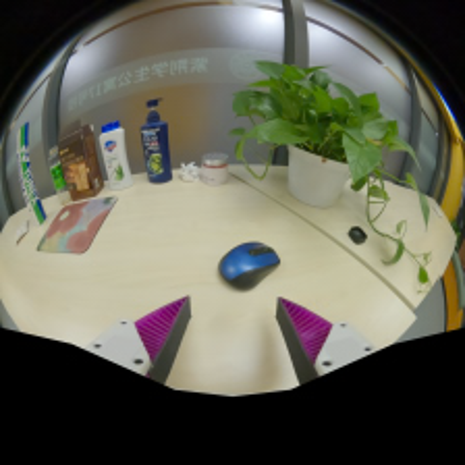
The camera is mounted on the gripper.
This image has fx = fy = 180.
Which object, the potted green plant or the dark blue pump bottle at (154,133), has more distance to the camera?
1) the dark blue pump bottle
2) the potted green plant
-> 1)
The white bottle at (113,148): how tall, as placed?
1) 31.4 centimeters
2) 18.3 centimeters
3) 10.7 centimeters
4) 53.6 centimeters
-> 2)
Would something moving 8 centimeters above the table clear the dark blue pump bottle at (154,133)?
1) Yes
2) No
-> 2)
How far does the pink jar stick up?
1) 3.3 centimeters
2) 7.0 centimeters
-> 2)
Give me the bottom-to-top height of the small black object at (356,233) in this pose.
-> 1.8 centimeters
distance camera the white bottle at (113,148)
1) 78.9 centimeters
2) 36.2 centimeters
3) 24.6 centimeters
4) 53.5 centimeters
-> 2)
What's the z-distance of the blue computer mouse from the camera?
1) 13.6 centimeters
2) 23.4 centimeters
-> 2)
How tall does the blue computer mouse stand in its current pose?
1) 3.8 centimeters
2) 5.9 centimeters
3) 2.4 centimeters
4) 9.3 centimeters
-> 1)
